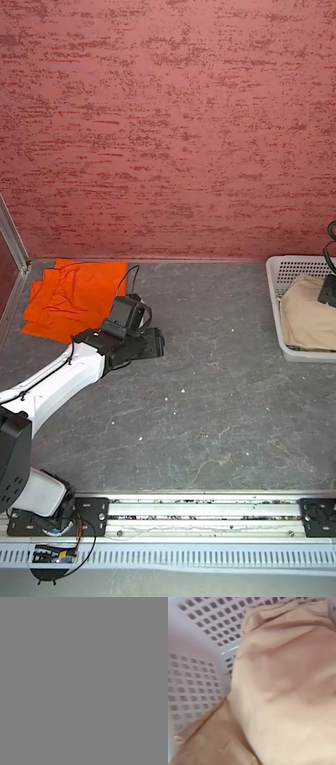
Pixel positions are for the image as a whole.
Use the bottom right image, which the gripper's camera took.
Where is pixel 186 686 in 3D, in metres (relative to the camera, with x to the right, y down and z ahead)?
(-0.076, 0.008, 0.239)

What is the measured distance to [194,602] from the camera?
0.23 meters

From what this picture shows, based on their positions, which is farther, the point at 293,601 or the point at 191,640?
the point at 191,640

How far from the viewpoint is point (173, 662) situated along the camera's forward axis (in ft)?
0.79

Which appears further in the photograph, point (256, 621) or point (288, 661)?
point (256, 621)

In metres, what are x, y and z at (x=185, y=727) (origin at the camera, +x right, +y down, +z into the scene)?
(-0.071, 0.050, 0.212)

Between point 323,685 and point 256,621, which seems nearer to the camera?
point 323,685

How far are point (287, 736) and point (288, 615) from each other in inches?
6.00

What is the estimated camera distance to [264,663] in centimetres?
21.5

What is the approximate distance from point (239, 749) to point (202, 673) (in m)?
0.11

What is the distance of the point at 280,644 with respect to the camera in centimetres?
22.1

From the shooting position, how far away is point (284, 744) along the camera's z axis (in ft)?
0.62

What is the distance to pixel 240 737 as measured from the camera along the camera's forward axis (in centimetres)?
24.1

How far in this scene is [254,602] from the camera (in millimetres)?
248

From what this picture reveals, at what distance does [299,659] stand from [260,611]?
9.4cm

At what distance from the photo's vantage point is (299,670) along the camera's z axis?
18.8cm

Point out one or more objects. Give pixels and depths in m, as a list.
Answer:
- beige shorts (307, 709): 0.169 m

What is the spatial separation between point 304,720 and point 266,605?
0.16m
